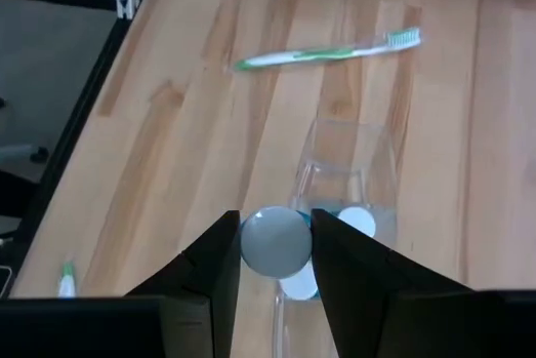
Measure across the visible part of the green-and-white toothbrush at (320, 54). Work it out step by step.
Actual size ≈ 18.3 cm
Opposite edges: (240, 69), (420, 36)
Apparent size = √((420 - 240)² + (69 - 36)²) = 183 px
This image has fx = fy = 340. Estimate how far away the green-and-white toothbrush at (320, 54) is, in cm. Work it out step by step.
Distance = focal length · actual size / apparent size = 340 · 18.3 / 183 = 34.0 cm
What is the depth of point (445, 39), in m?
0.336
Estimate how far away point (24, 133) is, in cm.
134.9
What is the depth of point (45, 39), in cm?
151.7
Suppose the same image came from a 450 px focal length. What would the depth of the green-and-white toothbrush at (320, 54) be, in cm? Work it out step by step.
Distance = focal length · actual size / apparent size = 450 · 18.3 / 183 = 45.0 cm
